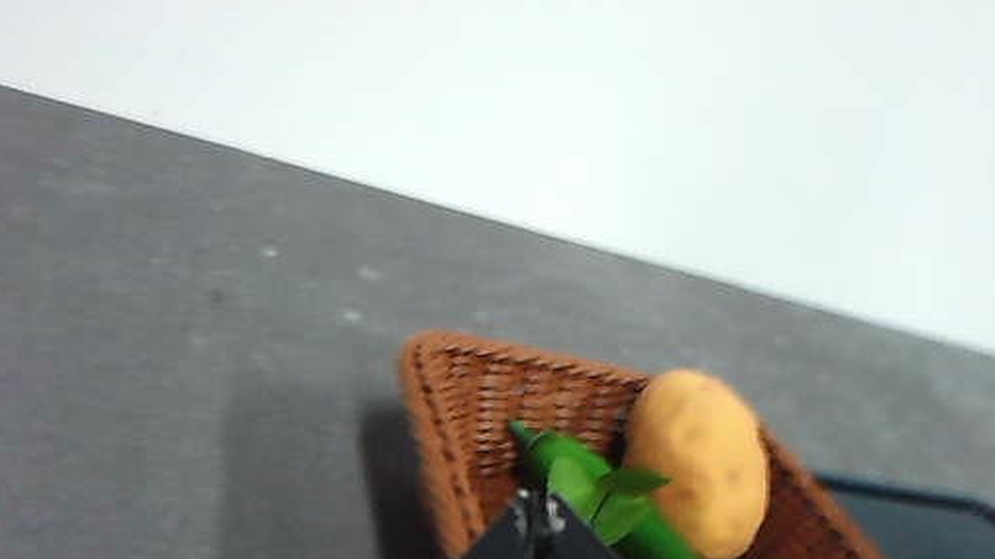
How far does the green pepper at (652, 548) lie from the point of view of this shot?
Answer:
35.7 cm
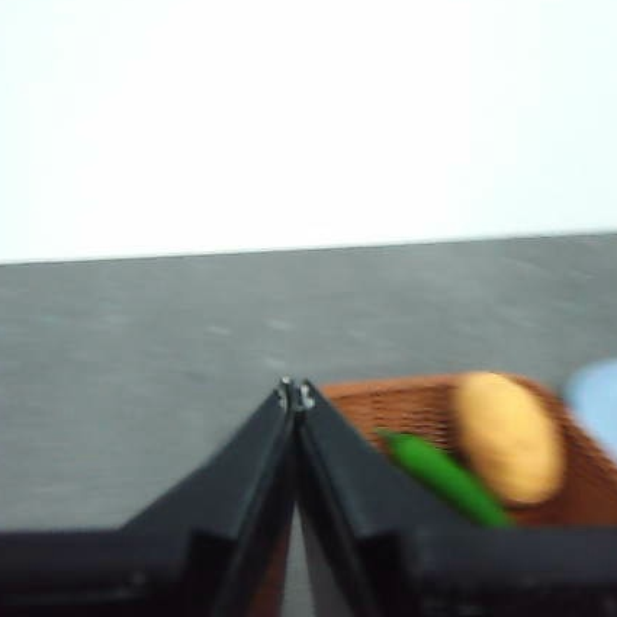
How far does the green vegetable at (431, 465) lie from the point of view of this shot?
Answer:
43.8 cm
